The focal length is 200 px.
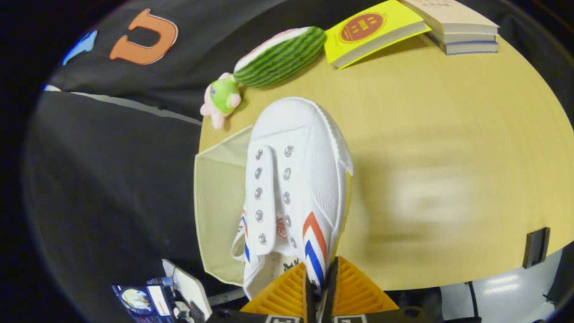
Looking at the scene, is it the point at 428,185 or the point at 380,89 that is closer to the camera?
the point at 428,185

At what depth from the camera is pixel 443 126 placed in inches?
6.68

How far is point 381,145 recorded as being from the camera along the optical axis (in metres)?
0.21

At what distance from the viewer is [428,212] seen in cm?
16.1

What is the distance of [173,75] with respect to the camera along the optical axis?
2.095 ft

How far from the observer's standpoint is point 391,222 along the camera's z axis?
18.2cm

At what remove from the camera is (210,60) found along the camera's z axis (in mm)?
618

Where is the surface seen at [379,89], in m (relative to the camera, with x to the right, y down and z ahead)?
(0.117, -0.115, 0.227)

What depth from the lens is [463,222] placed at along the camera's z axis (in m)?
0.13

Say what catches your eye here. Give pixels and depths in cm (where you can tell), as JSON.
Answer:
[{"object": "small toy", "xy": [222, 98]}, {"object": "worktop", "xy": [462, 161], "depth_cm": 14.9}, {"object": "stacked books", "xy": [452, 22]}, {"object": "plush", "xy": [280, 55]}, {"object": "shoe", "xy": [295, 172]}]

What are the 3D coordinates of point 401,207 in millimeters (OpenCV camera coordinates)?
(121, 54, 180)

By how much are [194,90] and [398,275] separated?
917mm

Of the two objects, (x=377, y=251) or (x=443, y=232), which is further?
(x=377, y=251)

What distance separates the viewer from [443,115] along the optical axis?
171 mm

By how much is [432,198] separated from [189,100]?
2.912 ft

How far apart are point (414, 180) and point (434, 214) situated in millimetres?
49

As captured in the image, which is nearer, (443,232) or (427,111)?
(443,232)

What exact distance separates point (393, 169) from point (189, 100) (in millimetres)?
832
